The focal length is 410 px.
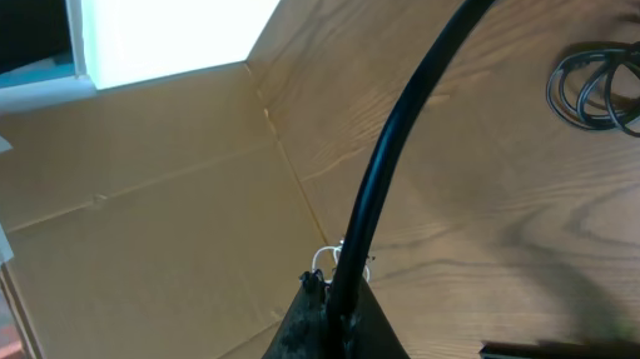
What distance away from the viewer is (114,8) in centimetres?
66.9

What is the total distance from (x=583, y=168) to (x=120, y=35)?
77.1cm

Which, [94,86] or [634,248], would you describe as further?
[94,86]

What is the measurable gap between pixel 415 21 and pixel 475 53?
10.7cm

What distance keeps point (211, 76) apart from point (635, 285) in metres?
0.899

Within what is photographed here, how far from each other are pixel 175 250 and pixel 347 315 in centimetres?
84.3

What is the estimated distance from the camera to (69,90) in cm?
83.4

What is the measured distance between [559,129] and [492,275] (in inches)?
10.13

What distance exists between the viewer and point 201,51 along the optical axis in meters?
0.909

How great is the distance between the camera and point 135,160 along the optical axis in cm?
86.2

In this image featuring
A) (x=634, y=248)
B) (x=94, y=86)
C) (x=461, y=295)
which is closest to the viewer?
(x=634, y=248)

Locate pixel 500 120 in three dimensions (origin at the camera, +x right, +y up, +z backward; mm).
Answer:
(232, 76, -515)

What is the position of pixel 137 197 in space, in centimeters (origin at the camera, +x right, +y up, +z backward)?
(-37.8, -3.6, -84.5)

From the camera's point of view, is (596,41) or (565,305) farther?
(565,305)

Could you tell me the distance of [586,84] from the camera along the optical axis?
1.372 ft

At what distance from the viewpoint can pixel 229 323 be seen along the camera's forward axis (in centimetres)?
85.9

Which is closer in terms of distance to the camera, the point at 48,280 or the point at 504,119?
the point at 504,119

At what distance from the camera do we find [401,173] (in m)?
0.700

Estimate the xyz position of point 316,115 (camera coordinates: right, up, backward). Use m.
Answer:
(-0.007, 0.135, -0.853)

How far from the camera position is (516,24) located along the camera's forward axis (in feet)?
1.496

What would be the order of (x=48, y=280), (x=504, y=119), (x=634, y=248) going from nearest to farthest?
(x=634, y=248) < (x=504, y=119) < (x=48, y=280)

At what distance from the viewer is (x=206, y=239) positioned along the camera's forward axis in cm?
88.3

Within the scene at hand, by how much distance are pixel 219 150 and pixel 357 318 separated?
0.913 meters
